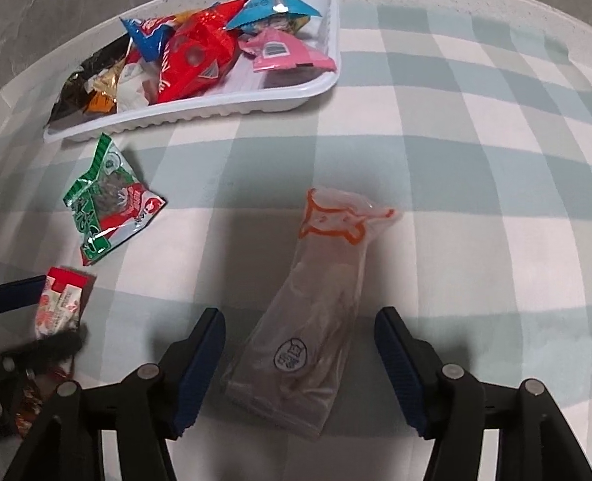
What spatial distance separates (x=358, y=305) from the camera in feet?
0.419

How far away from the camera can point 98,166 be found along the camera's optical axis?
0.561 feet

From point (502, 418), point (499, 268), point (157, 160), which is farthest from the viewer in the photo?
point (157, 160)

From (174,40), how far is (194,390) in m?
0.222

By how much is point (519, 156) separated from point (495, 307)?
0.346ft

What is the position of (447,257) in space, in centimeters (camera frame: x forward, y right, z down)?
(13.1, 7.2, 0.8)

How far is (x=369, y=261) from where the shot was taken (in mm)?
136

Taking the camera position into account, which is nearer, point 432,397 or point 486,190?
point 432,397

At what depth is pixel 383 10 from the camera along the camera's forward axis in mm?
236

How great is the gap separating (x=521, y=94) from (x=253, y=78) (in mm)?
223

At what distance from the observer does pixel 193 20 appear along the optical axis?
0.178 m

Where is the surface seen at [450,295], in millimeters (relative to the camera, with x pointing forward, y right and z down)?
(123, 71, 25)

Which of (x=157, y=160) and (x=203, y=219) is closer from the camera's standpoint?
(x=203, y=219)

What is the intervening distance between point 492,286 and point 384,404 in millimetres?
75

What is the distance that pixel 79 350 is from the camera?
0.444ft

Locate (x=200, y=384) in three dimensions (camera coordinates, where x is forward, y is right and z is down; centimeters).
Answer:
(8.5, -3.1, 4.6)

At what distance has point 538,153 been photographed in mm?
148

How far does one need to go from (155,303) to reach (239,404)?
6.8 cm

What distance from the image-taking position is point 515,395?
0.202ft

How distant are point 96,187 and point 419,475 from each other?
0.793 ft

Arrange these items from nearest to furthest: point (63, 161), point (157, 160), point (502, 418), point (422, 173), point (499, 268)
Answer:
point (502, 418) < point (499, 268) < point (422, 173) < point (157, 160) < point (63, 161)

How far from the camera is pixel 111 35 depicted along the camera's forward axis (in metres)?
0.278

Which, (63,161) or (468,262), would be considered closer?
(468,262)
